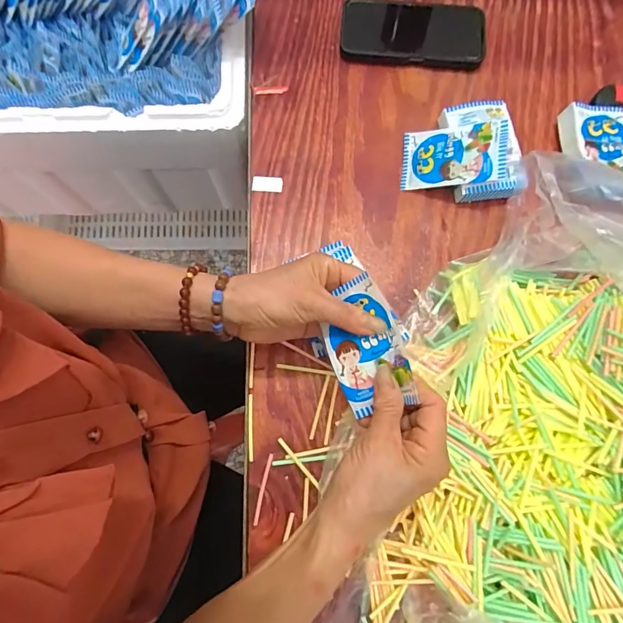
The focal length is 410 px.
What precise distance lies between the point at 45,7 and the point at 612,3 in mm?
702

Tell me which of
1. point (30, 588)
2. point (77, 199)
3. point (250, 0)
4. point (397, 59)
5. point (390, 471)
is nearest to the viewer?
point (30, 588)

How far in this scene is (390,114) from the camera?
46.5cm

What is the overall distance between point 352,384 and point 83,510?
0.637ft

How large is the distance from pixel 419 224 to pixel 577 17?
348 mm

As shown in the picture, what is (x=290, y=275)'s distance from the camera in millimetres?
315

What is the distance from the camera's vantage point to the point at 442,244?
1.427ft

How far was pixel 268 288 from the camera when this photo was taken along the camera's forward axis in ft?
1.02

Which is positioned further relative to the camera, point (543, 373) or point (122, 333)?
point (122, 333)

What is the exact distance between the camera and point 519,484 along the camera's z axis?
350 millimetres

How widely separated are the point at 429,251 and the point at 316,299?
18.2 centimetres

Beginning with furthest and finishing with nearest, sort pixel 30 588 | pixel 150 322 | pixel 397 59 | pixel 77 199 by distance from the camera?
pixel 77 199 > pixel 397 59 > pixel 150 322 > pixel 30 588

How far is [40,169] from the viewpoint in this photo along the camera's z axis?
524 millimetres

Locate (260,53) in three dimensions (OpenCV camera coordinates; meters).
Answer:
(-0.061, -0.310, 0.492)

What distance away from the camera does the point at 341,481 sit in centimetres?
27.8

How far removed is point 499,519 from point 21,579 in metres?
0.34

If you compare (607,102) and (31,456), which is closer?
(31,456)

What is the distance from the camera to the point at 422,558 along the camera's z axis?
0.35 metres

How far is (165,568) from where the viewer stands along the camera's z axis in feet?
1.29

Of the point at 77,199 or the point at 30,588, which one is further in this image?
the point at 77,199

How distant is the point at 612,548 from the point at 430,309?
0.24m

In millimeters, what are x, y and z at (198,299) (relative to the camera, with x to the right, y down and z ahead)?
(-87, -9, 314)

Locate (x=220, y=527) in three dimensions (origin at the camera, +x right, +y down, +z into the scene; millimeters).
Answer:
(-116, 277, 526)
